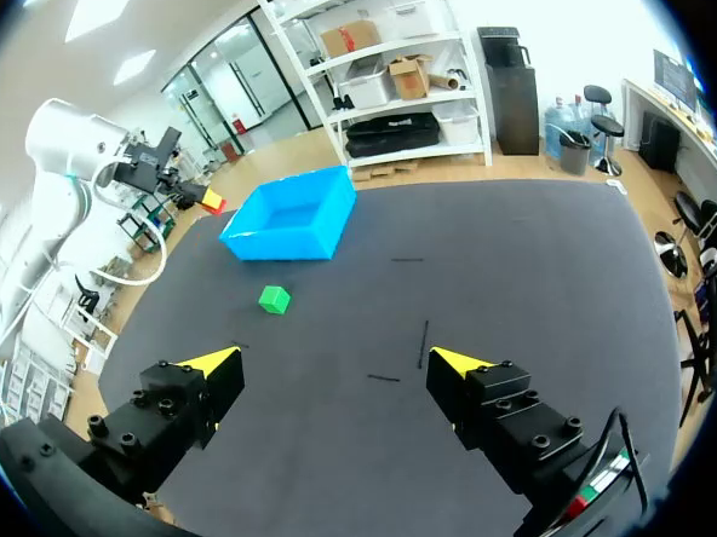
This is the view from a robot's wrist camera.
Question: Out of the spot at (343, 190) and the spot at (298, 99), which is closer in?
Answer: the spot at (343, 190)

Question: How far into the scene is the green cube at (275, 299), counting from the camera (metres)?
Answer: 0.347 m

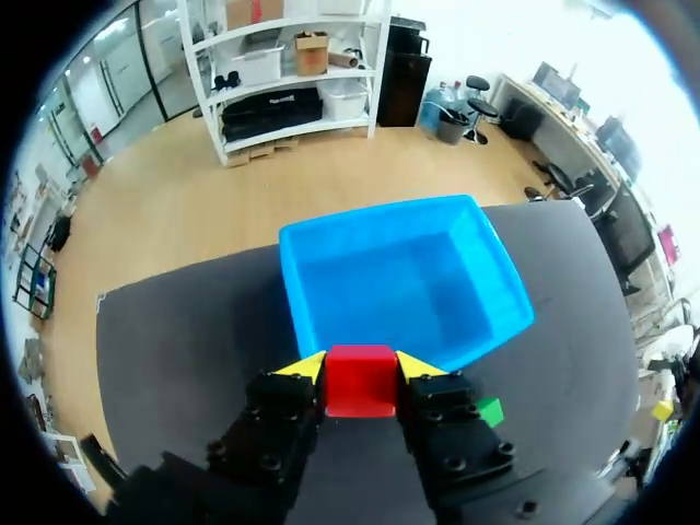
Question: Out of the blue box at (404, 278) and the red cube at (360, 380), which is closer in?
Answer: the red cube

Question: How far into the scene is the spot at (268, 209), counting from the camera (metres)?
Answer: 1.182 m

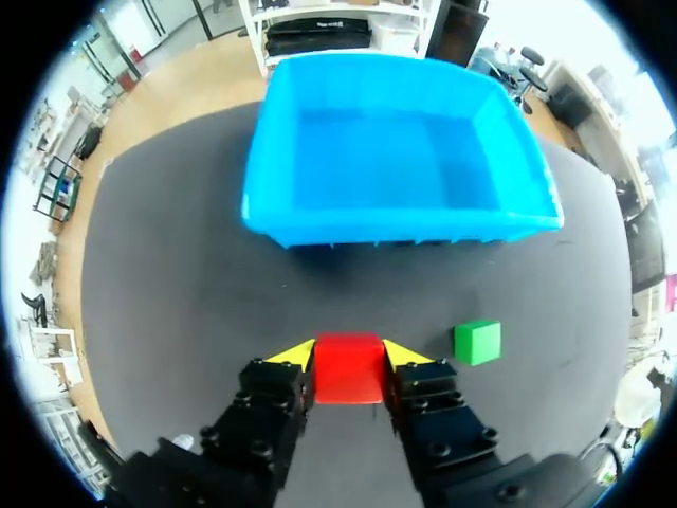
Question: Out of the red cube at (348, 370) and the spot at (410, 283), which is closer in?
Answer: the red cube at (348, 370)

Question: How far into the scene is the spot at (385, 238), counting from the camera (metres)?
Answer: 0.164 m

